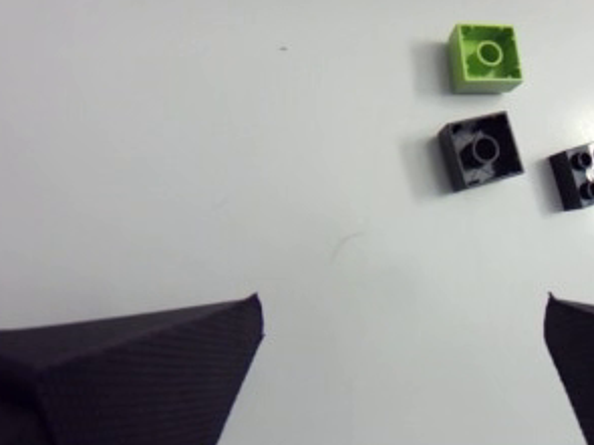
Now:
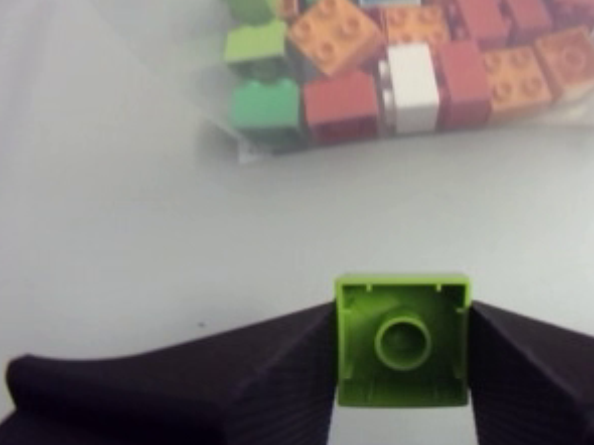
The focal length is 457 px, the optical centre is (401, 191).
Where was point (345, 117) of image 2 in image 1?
out of view
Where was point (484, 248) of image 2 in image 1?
[520, 10]
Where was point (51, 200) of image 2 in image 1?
out of view
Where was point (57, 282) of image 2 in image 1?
[118, 25]
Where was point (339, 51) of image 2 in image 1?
out of view
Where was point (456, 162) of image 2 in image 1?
out of view
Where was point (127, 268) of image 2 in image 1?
[205, 3]
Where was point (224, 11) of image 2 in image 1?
out of view
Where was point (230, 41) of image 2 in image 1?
out of view
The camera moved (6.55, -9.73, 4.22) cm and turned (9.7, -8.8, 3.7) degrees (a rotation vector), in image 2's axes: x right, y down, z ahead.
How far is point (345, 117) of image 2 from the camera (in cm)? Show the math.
Same point in image 1: out of view, so can't triangulate
Depth ≈ 19.2 cm
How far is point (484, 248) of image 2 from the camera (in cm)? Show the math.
Same point in image 1: (520, 10)
Lens distortion: too large to triangulate
Depth ≈ 21.1 cm
